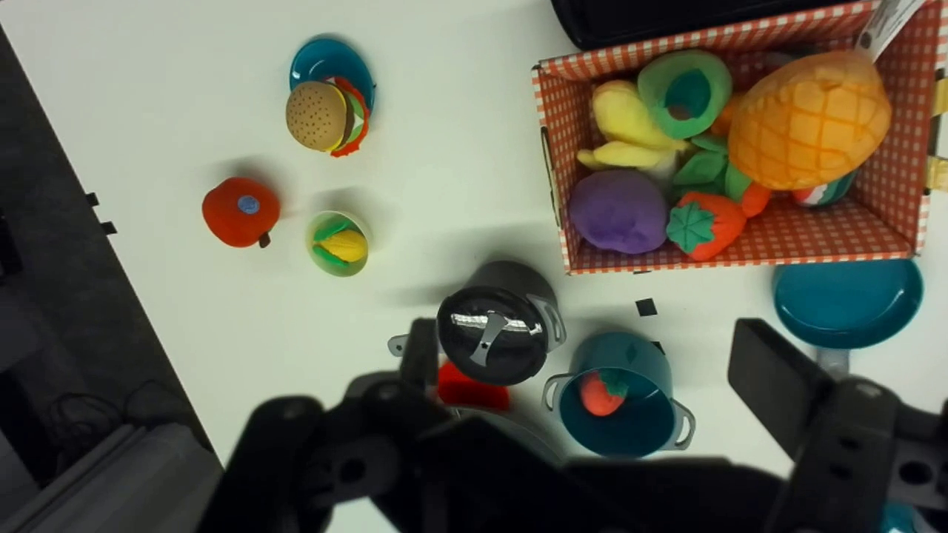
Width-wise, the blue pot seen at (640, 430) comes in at 132 millimeters.
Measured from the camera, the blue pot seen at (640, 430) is 558 millimeters away.
